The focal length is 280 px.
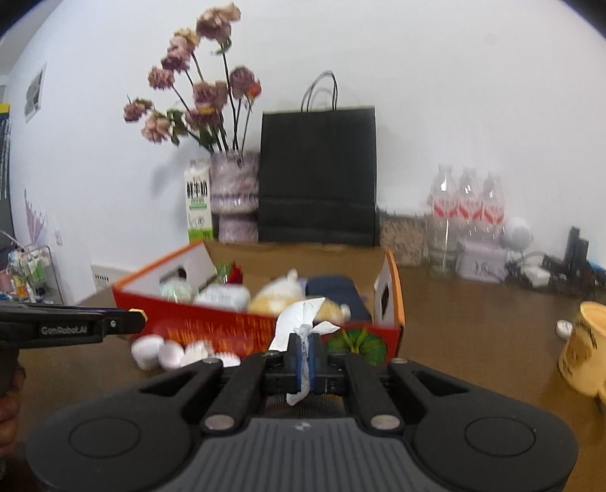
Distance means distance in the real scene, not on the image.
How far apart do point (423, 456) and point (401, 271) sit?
533mm

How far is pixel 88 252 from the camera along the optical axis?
1.06 meters

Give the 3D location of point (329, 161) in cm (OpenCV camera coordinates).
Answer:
(5.1, -22.9, 54.2)

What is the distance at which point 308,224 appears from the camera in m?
0.60

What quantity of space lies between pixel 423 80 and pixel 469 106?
125mm

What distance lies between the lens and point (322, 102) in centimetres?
59.8

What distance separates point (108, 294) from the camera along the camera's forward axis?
44.0cm

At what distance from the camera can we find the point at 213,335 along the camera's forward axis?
0.876ft

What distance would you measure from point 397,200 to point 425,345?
42.3 centimetres

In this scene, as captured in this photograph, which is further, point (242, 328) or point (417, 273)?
point (417, 273)

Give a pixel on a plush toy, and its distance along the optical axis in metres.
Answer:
(280, 293), 0.318 metres

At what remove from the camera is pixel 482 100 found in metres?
0.47

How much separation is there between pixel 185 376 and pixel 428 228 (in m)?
0.55

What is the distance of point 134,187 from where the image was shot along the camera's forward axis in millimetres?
853

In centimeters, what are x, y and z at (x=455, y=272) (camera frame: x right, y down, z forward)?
(30.6, -0.2, 51.3)

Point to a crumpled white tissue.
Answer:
(299, 322)

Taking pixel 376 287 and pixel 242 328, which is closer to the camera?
pixel 242 328

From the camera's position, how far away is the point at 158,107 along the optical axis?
0.72 meters

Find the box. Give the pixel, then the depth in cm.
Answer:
[227, 329], 25.9 cm

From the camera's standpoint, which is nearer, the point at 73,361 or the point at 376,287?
the point at 73,361

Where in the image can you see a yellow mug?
(587, 348)
